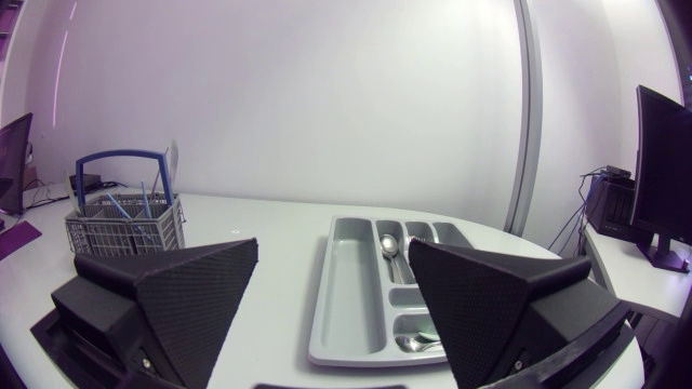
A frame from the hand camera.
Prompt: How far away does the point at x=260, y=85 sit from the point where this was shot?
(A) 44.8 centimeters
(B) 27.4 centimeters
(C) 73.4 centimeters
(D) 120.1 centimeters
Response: (C)

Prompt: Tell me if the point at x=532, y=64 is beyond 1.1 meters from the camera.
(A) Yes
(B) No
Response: (B)

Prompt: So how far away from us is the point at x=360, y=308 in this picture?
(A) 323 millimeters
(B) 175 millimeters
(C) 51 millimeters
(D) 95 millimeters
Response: (A)

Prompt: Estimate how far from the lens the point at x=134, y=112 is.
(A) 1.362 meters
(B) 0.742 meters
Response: (B)

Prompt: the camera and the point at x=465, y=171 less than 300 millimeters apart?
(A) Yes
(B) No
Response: (B)

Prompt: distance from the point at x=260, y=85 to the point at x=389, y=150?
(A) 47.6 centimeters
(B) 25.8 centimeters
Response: (A)

